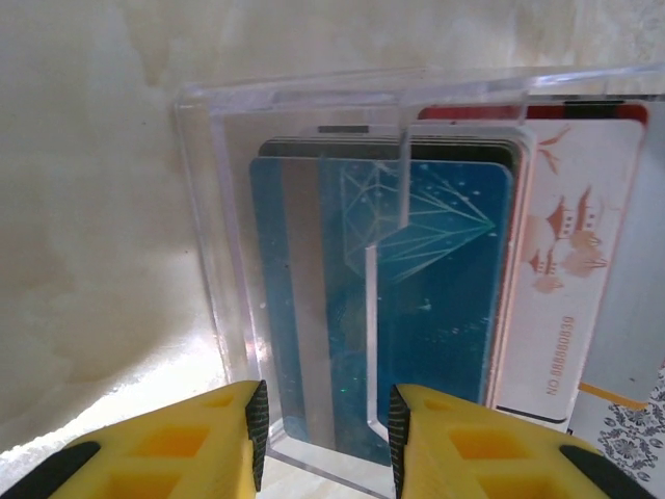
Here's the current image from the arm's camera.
Going to the red card @ (582, 110) after the blue card @ (436, 303), would the gripper head left or right?
[A] left [B] right
Answer: [B] right
Which of the gripper's sides, left or right, faces the red card @ (582, 110) from the wrist camera's view?
[A] left [B] right
Answer: [B] right
In a left-right mirrored copy of this photo, which side shows the blue card @ (436, 303), right or left?
[A] left [B] right
Answer: [A] left
From the camera's view, which side of the gripper, right or left, is opposite the side the white card @ (566, 270) is on?
[A] right [B] left
Answer: [B] left
If you pull the white card @ (566, 270) toward the centre of the photo, on which side of it are you, right or left?
[A] left [B] right
Answer: [A] left
